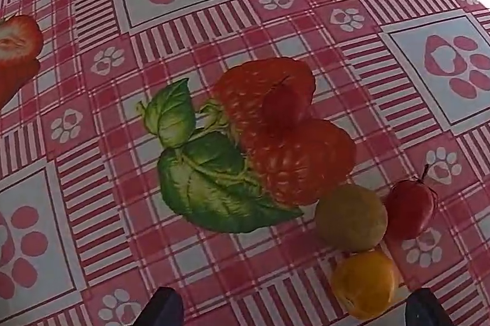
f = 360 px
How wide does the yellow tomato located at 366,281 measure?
approximately 2.4 cm

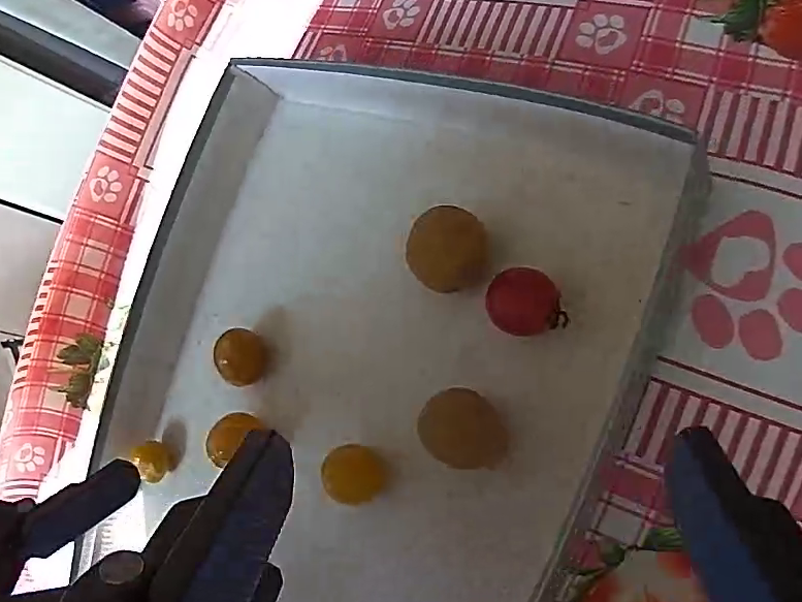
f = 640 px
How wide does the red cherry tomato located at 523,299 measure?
approximately 2.3 cm

